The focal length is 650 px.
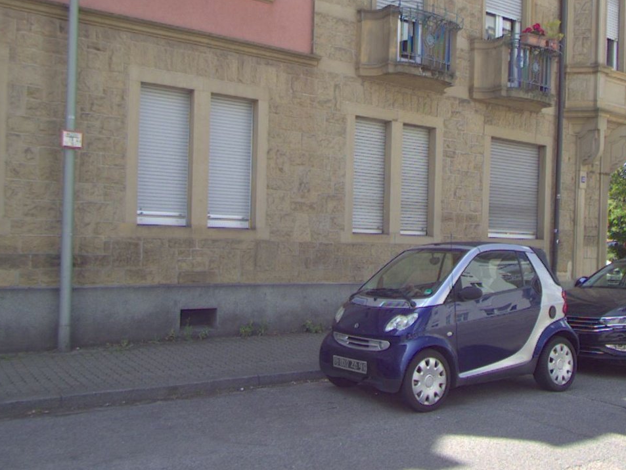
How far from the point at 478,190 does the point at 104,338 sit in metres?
7.10

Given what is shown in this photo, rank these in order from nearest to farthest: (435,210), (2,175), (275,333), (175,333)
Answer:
(2,175) < (175,333) < (275,333) < (435,210)

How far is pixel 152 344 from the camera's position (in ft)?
27.9

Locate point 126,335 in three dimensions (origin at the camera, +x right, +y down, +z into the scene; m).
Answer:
(-2.43, 1.26, 8.48)

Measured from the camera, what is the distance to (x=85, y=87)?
8.19m

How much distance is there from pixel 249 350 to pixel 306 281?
192cm

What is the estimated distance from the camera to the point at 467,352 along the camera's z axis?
6.18 metres

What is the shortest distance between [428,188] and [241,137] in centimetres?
364

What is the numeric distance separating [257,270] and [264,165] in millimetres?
1493

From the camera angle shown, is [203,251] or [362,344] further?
[203,251]

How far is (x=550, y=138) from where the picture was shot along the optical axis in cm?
1298

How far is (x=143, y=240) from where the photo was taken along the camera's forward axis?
340 inches

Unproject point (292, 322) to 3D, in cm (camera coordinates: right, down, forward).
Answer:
(-31, 127, 978)

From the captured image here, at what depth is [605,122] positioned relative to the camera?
44.7ft

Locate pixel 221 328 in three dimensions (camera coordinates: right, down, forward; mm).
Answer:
(-1281, 1261, 9128)

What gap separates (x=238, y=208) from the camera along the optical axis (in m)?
9.60

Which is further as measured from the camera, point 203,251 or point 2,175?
point 203,251

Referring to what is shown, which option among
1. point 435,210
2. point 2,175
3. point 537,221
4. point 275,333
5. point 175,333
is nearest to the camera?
point 2,175

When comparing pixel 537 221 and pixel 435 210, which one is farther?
pixel 537 221

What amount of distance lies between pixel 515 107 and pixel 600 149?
275 cm

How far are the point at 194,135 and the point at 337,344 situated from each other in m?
3.99

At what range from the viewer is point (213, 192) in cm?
938

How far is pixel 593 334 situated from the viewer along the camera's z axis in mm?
7633
